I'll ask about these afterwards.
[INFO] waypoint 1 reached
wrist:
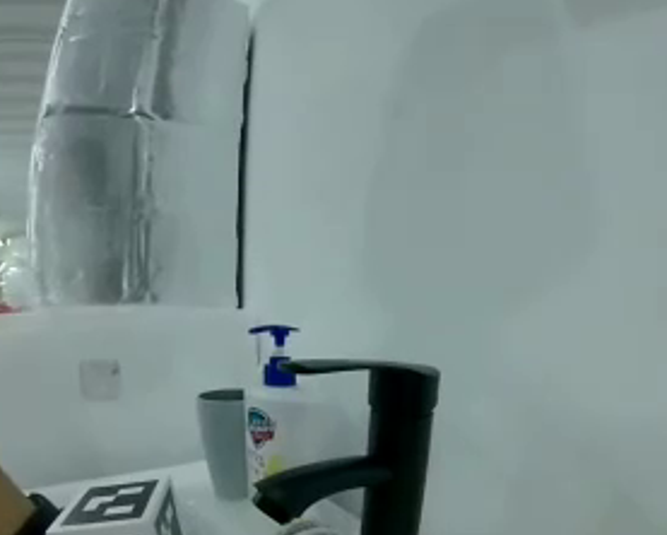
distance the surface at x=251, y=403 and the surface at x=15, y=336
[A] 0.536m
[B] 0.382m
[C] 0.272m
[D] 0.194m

B

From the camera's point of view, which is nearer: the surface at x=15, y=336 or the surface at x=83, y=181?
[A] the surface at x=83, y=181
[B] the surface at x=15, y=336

B

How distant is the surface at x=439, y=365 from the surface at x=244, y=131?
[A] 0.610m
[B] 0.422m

A

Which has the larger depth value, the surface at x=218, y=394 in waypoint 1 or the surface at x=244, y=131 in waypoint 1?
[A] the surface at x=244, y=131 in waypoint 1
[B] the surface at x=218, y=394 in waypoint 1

A

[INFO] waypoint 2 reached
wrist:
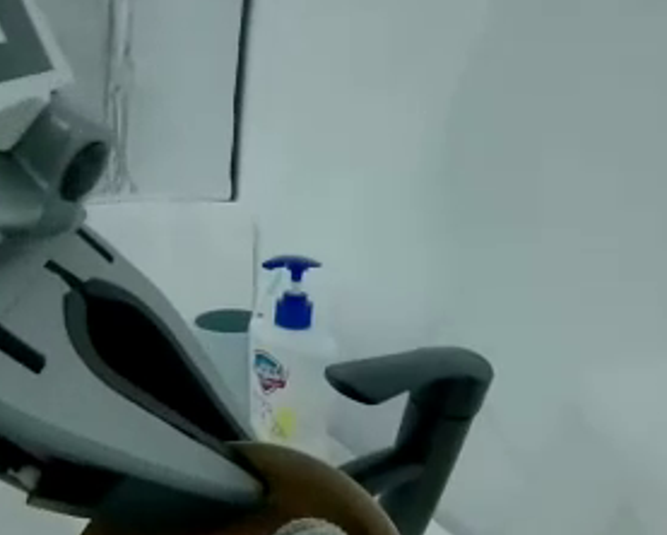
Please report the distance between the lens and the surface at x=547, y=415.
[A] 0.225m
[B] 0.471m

A

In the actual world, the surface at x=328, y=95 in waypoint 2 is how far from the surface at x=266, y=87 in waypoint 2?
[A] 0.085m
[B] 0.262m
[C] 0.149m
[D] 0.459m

C

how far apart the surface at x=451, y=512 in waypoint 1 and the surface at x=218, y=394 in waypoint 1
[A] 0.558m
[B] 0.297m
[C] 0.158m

B

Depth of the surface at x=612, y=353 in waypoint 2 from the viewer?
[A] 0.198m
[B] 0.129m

A

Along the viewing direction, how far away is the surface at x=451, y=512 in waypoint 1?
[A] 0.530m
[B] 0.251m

B

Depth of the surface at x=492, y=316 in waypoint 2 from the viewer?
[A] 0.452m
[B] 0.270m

B

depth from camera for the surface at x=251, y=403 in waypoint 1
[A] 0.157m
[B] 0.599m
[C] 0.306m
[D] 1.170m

C

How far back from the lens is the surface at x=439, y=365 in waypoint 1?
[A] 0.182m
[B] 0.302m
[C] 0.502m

B

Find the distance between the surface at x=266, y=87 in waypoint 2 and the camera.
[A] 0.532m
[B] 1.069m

A

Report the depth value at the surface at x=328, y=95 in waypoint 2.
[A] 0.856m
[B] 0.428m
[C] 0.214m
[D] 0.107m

B

